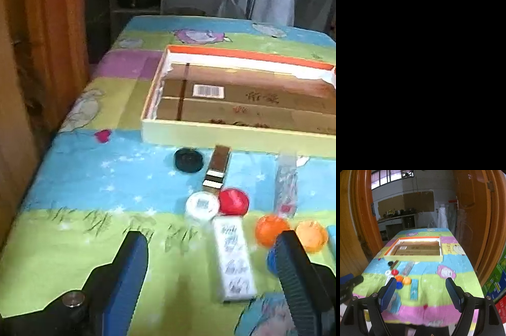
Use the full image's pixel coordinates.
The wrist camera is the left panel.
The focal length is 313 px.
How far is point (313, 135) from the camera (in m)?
0.336
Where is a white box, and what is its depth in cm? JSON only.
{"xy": [233, 265], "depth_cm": 23.3}
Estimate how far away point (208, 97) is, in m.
0.423
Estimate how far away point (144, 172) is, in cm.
31.1
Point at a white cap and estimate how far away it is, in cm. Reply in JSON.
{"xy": [202, 205], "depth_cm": 27.6}
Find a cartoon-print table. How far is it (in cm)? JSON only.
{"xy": [95, 204], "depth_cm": 27.1}
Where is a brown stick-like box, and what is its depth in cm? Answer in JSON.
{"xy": [217, 169], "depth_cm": 30.5}
